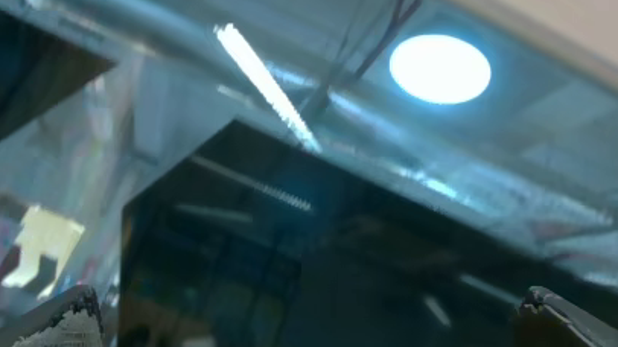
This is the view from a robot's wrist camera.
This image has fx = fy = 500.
Roughly how far is the surface at (291, 197) from the surface at (579, 276) in the actual scene? 23.9 inches
Roughly how far is the surface at (571, 3) from the surface at (490, 134) in the actual scene? 10.1 inches
Roughly how far is the surface at (154, 85) from the surface at (121, 122) in the actual scene? 3.3 inches
Is it the surface at (579, 276) or the surface at (203, 318) that's closer to the camera? the surface at (203, 318)
The surface at (154, 85) closer than 80 inches to the lens? Return a boolean. true
How much larger is the depth of the surface at (490, 134) than that of the surface at (571, 3)? 7.9 inches
